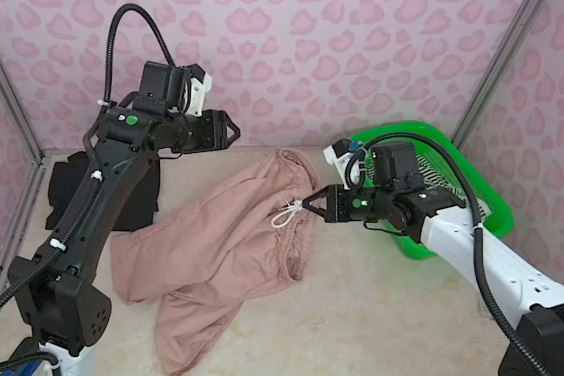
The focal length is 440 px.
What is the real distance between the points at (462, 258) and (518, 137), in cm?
64.1
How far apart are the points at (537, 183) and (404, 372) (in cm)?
50.8
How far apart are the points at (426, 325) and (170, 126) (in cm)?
67.3
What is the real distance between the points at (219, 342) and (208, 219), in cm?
25.1
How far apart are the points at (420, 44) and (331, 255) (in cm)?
53.6
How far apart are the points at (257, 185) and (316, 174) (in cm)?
12.4
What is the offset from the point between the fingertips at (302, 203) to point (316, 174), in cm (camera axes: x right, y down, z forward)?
2.8, -5.5, 0.3
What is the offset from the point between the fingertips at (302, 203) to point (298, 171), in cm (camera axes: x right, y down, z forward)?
-0.1, -6.3, 3.9
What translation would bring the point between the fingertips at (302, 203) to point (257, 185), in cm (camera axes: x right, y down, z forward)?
-8.2, -3.4, 5.8
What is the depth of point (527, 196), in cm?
99.5
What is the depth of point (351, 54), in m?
1.04
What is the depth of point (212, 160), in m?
1.21
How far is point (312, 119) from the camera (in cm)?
119.3
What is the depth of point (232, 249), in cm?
89.2
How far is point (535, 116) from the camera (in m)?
0.96
